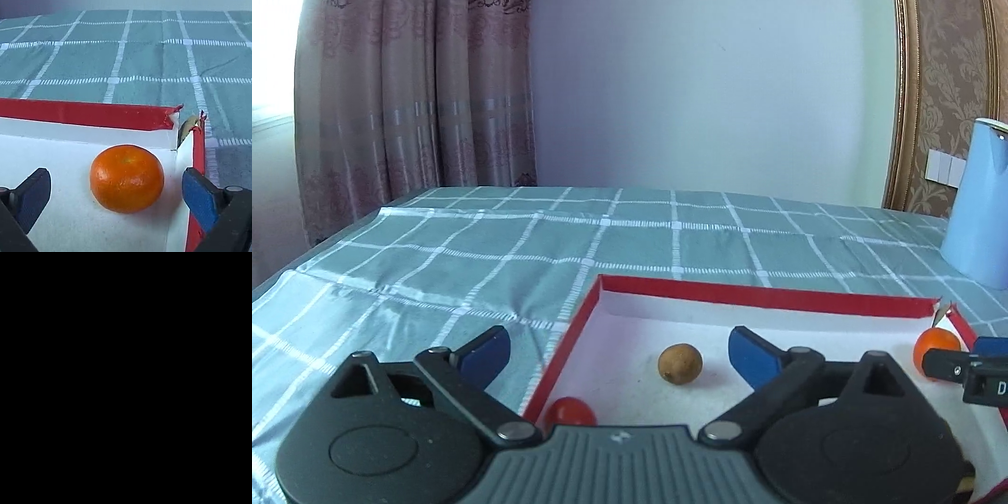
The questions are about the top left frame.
Q1. What's the depth of the orange mandarin at pixel (127, 184) in this frame? (Unit: inches) Roughly is fine. Reply in plain English.
A1. From where the picture was taken, the orange mandarin at pixel (127, 184) is about 6 inches away.

Q2. Tell me if the orange mandarin at pixel (127, 184) is wider than 3 inches. (yes/no)
A2. no

